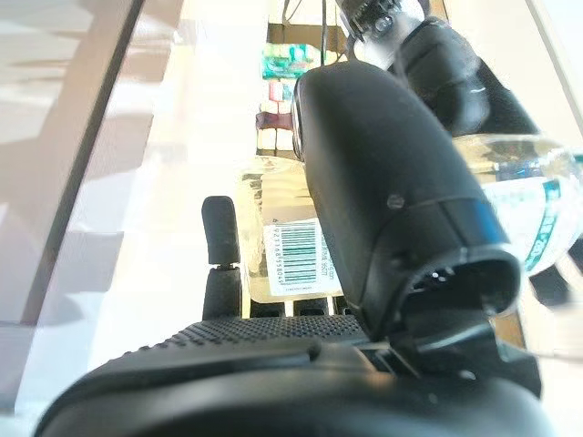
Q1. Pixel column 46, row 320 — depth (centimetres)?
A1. 18.7 centimetres

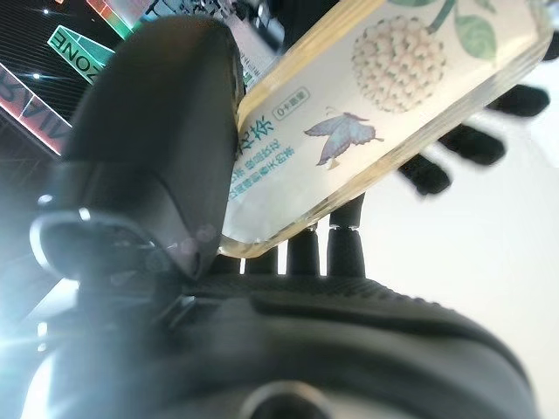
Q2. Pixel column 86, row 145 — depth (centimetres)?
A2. 4.7 centimetres

